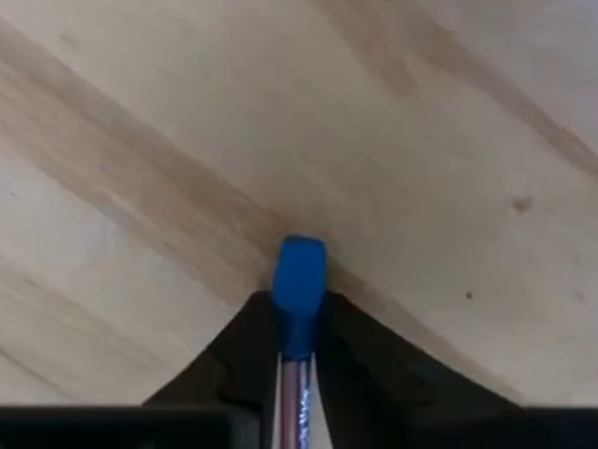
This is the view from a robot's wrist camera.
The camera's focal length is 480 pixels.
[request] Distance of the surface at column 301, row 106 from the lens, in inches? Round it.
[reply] Around 3 in.
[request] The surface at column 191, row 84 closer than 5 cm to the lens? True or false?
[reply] False.
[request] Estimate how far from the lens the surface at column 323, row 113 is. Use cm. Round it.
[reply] Around 9 cm.
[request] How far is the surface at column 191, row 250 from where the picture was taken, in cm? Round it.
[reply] Around 9 cm.
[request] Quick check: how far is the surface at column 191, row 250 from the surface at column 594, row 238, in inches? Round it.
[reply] Around 3 in.
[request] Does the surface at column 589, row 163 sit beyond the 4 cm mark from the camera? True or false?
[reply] True.
